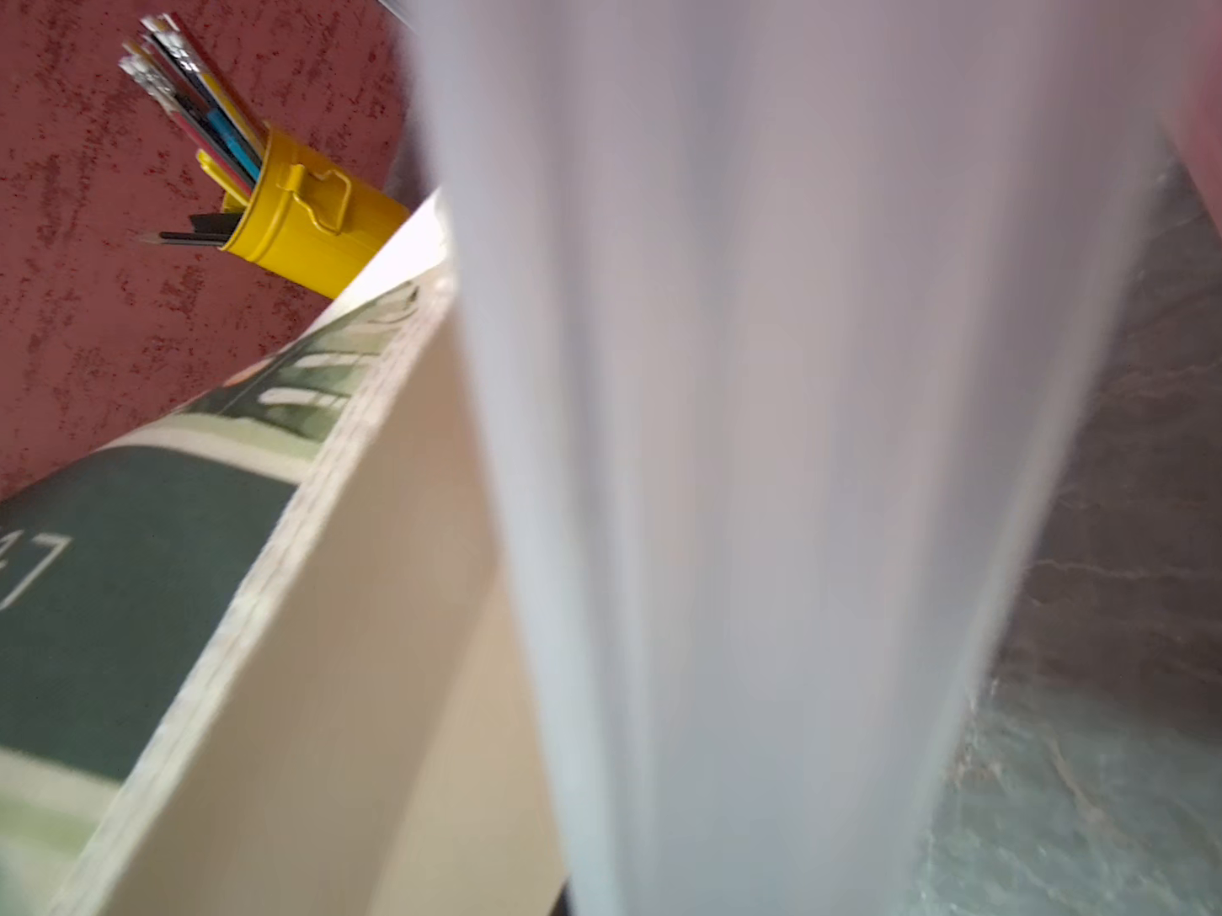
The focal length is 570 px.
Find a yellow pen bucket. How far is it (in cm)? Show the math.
Position in the image: (317, 222)
Endpoints: (290, 279), (339, 168)
Span in pixels = sqrt((339 - 290)^2 + (279 - 168)^2) = 121 px
Physical span ≈ 8.3 cm
Depth = focal length * physical span / span in pixels = 570 * 8.3 / 121 = 39.1 cm
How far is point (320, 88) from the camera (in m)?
0.549
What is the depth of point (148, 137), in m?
0.473
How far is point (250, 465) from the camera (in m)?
0.128
